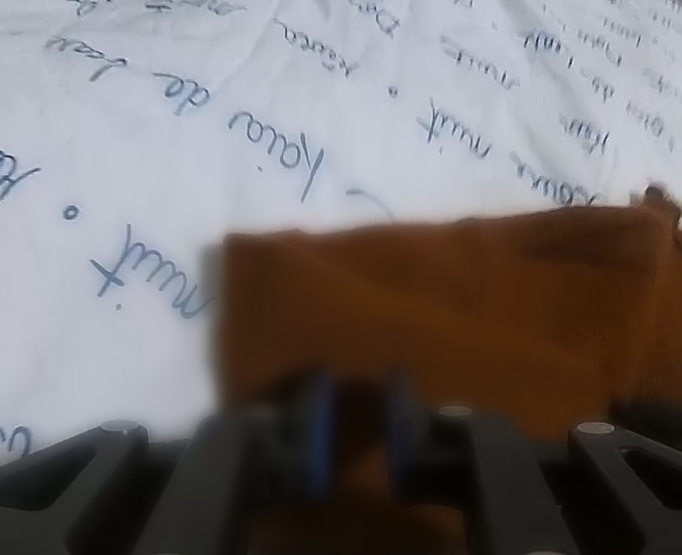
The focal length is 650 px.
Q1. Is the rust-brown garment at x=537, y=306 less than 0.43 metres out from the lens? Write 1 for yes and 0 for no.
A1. 1

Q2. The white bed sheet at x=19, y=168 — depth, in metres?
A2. 0.18

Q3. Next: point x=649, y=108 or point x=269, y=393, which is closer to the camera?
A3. point x=269, y=393

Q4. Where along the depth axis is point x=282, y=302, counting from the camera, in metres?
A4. 0.16

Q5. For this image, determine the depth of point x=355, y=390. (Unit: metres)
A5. 0.16

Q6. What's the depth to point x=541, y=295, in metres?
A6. 0.21

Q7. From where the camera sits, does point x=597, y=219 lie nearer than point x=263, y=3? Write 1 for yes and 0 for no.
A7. 1

